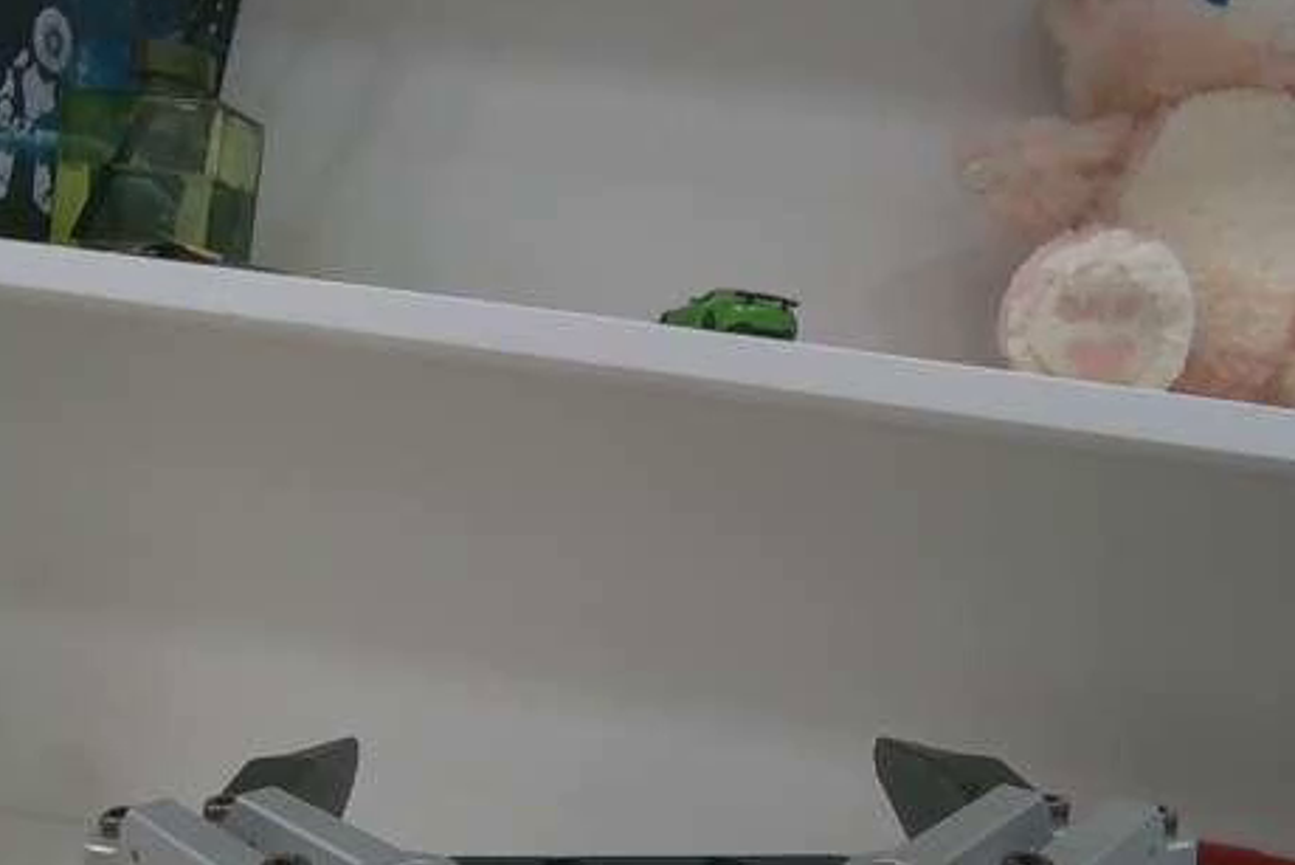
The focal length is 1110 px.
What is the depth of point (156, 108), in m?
0.541
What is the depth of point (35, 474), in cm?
69.6
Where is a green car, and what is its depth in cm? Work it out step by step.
Pixel: (730, 308)
Endpoints: (684, 304), (796, 319)
Span in pixels = √((796 − 684)² + (319 − 304)²) = 113 px
Real span ≈ 4.9 cm
Depth = focal length × real span ÷ span in pixels = 1110 × 4.9 ÷ 113 = 48.1 cm
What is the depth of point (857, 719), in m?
0.645
